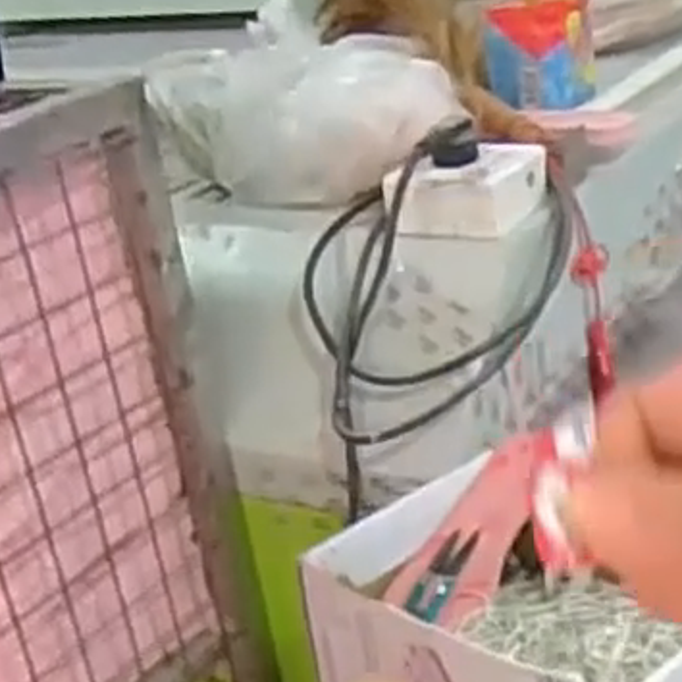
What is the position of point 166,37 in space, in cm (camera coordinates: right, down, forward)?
(-26.3, -45.8, 198.6)

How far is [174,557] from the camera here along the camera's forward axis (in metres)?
0.891

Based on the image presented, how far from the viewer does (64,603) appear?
806 mm

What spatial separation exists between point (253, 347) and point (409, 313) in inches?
4.49

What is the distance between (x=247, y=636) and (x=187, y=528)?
0.099m

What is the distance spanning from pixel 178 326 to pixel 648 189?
0.433 m

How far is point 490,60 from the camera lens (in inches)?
43.86

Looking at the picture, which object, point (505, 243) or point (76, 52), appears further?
point (76, 52)

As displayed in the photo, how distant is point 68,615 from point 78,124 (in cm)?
30.4

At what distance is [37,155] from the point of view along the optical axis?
2.500 feet

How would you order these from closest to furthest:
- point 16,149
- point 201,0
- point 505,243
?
1. point 16,149
2. point 505,243
3. point 201,0

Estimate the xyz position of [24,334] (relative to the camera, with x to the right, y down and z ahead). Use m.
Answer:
(-0.189, -0.003, 0.776)

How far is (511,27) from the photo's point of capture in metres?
1.081

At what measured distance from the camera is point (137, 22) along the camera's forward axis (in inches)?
79.12

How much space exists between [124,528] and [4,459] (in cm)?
13.5

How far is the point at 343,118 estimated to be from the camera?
934 millimetres

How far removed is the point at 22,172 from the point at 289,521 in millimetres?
300

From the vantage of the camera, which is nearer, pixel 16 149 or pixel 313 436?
pixel 16 149

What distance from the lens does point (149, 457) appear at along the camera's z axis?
87.4 cm

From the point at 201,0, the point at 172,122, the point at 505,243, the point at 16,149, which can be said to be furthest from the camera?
the point at 201,0

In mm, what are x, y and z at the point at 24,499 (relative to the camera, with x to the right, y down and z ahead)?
(-189, 95, 766)

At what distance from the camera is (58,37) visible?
6.691 ft

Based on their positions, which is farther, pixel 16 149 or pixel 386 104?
pixel 386 104
